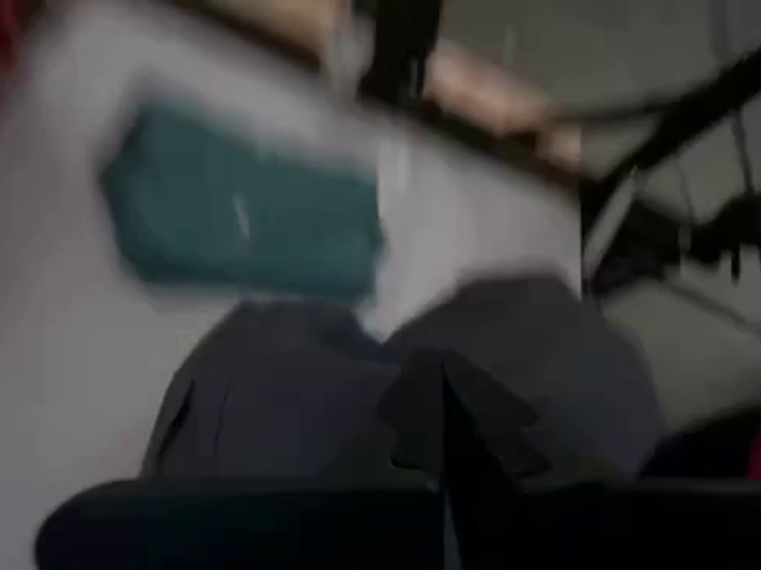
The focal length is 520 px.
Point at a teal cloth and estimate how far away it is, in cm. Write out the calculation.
Pixel: (244, 219)
Edge pixels: (106, 170), (372, 275)
Apparent size = √((372 − 106)² + (275 − 170)²) = 286 px
Real size ≈ 29.0 cm
Distance = focal length × real size / apparent size = 520 × 29.0 / 286 = 52.7 cm
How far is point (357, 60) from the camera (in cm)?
67.9
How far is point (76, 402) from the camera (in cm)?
43.6
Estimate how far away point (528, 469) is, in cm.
6.1
